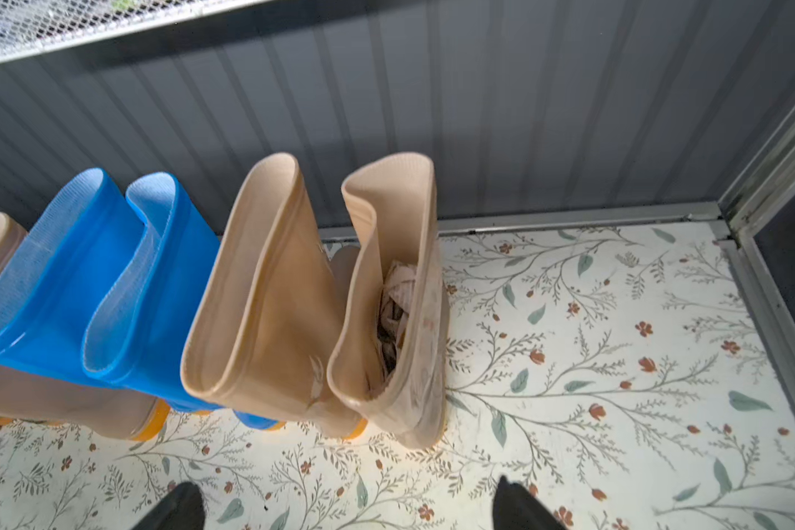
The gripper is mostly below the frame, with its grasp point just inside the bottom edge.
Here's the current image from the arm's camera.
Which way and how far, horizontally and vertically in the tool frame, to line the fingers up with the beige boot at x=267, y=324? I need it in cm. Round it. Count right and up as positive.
(-6, -4)
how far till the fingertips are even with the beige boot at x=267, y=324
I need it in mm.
140
